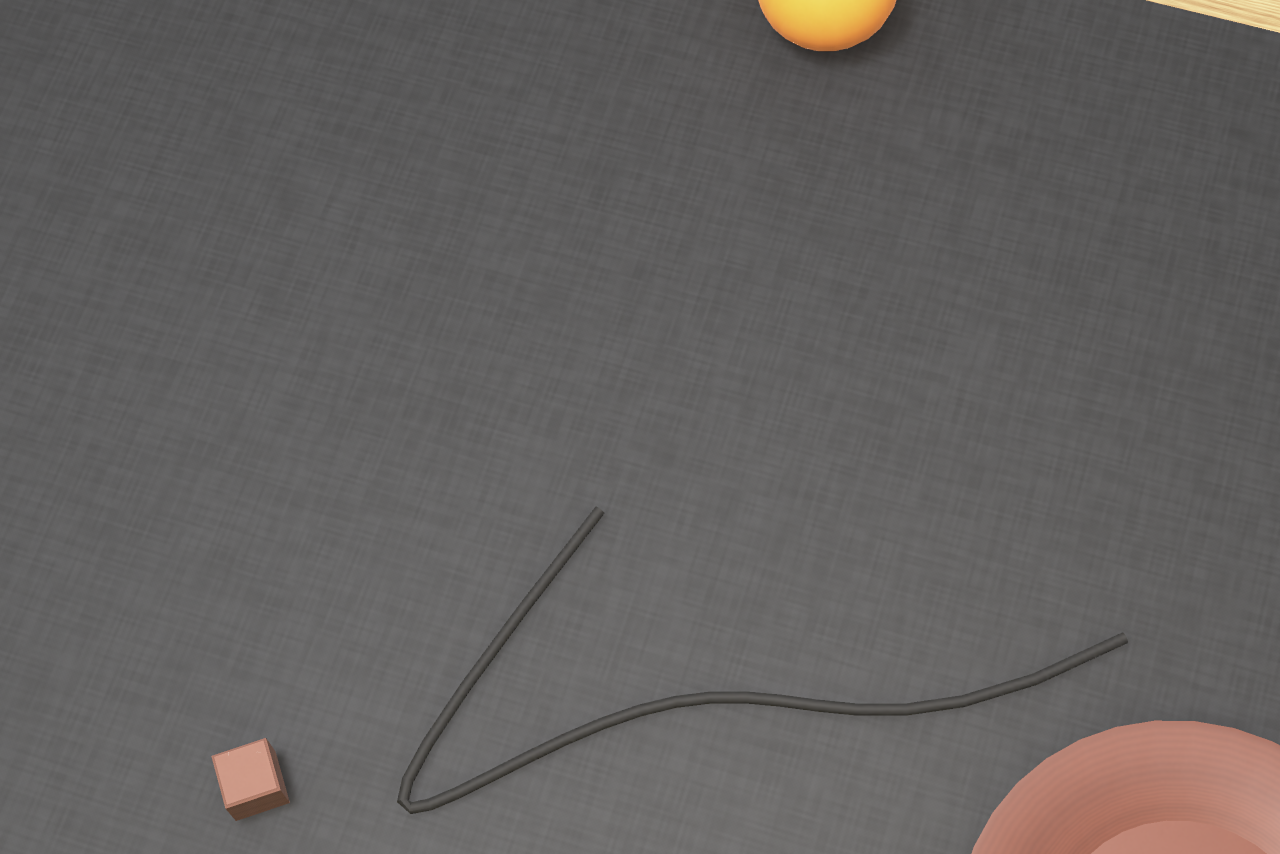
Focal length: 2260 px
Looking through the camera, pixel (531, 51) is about 128.4 centimetres away.
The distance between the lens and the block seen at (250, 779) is 109.3 centimetres.
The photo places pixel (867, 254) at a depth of 122.4 centimetres.
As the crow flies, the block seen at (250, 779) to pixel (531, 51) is 44.7 centimetres.
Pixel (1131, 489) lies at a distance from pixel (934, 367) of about 12.0 centimetres.
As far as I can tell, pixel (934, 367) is 119.6 centimetres from the camera.
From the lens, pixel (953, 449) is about 117.7 centimetres away.
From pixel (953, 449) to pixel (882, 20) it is 24.6 centimetres.
